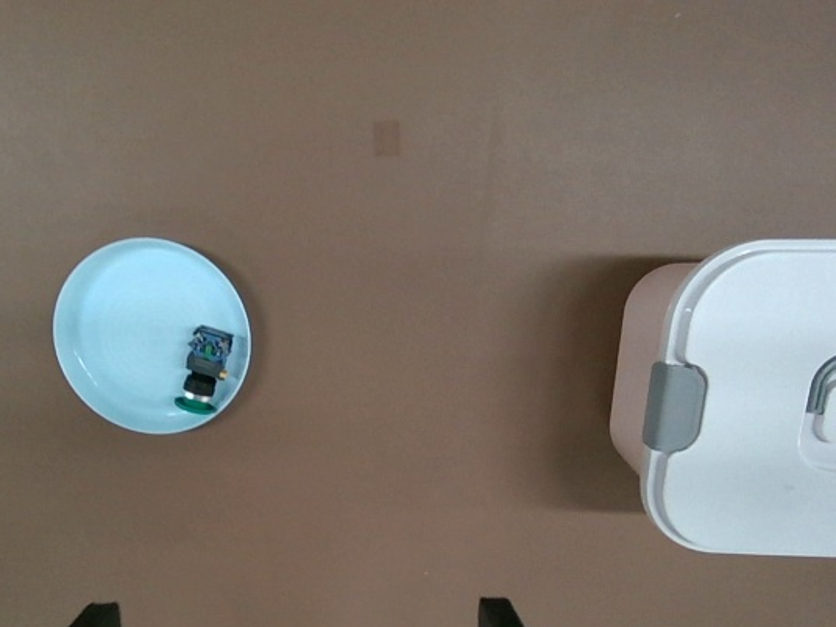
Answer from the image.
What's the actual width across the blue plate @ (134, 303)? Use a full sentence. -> The width across the blue plate @ (134, 303) works out to 185 millimeters.
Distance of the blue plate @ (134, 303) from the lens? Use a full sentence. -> Seen from the camera, the blue plate @ (134, 303) lies at a depth of 568 millimeters.
